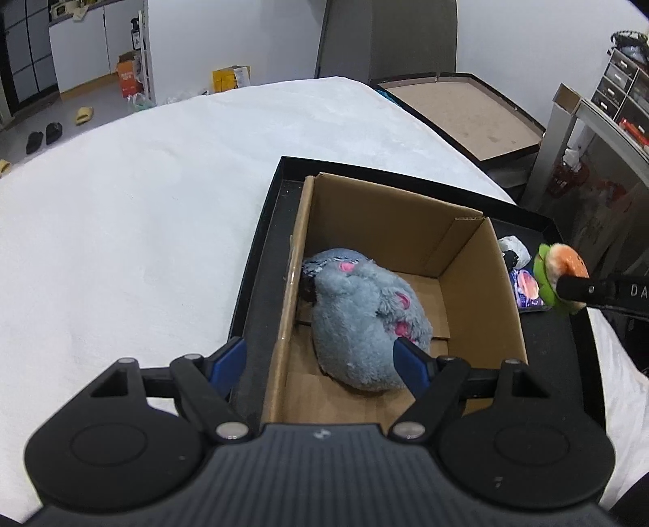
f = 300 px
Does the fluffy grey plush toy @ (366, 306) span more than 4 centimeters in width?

Yep.

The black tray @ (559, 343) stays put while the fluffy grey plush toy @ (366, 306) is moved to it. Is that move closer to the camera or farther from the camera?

Farther.

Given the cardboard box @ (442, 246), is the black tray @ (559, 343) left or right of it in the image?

Right.

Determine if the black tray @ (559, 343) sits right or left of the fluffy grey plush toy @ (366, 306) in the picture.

Right.

